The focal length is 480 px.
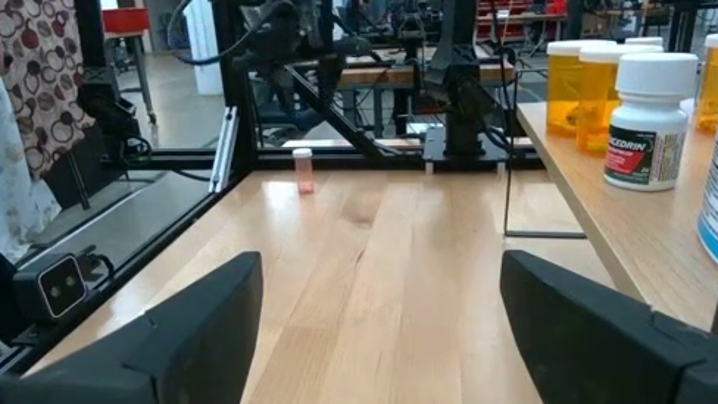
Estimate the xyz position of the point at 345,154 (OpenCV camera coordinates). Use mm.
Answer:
(-24, -80, 805)

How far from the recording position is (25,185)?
2527 millimetres

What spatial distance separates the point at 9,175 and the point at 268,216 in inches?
97.22

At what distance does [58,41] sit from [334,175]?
2623 millimetres

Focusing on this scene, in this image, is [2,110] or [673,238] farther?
[2,110]

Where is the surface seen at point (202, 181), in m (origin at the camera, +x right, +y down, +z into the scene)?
(-0.261, -0.034, 0.789)

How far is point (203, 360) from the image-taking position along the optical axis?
0.071 m

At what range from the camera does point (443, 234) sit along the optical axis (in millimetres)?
553

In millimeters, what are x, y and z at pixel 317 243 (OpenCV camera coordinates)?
(-48, 47, 548)

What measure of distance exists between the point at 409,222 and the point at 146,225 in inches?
13.68

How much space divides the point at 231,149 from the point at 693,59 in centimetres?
63.6

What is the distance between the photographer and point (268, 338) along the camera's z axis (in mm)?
386

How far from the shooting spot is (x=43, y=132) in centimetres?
260.1

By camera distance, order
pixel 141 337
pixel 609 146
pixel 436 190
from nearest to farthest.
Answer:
pixel 141 337
pixel 609 146
pixel 436 190

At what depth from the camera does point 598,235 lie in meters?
0.222

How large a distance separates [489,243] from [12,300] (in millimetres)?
463

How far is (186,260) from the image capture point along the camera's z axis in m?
0.520

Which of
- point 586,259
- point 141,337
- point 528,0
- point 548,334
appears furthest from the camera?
point 528,0

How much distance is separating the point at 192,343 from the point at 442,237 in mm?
493

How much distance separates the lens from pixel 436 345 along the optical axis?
0.369m

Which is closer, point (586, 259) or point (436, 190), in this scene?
point (586, 259)

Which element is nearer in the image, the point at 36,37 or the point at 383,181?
the point at 383,181

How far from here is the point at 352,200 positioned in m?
0.670
